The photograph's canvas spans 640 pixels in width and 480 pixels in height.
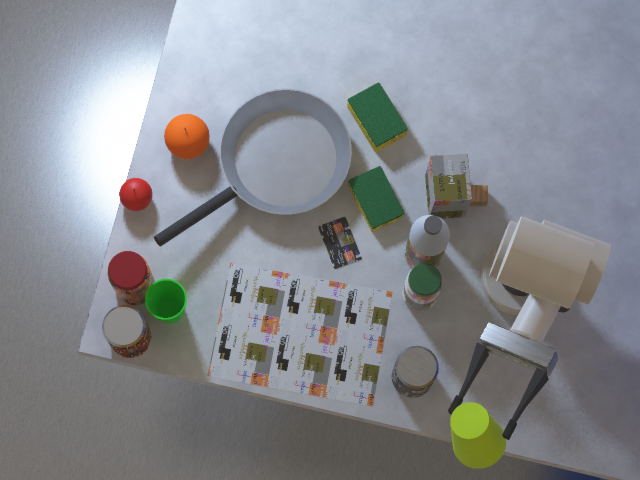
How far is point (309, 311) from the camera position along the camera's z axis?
260.0 centimetres

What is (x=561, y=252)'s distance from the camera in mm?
2089

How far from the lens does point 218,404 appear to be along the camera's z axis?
10.943 ft

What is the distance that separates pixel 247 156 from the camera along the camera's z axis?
2668 mm

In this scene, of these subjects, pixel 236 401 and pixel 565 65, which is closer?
pixel 565 65

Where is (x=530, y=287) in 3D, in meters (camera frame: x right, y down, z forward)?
(0.306, 0.069, 2.110)

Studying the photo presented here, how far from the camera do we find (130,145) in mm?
3490

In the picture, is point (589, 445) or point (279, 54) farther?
point (279, 54)

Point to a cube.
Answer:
(479, 195)

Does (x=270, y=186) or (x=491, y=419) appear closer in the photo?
(x=491, y=419)

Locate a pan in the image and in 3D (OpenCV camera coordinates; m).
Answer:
(278, 156), at (-0.076, -0.153, 2.669)

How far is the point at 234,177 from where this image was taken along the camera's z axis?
264.1cm

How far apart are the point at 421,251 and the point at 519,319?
27.1cm

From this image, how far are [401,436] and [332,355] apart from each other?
2.619ft

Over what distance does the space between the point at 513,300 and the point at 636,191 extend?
321 mm

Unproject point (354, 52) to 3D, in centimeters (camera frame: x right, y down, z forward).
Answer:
(6.5, -35.2, 272.7)

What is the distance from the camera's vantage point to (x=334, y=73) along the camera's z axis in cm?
271.6

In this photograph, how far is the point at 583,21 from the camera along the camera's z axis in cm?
274.9

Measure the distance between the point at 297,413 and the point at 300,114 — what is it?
0.90 m
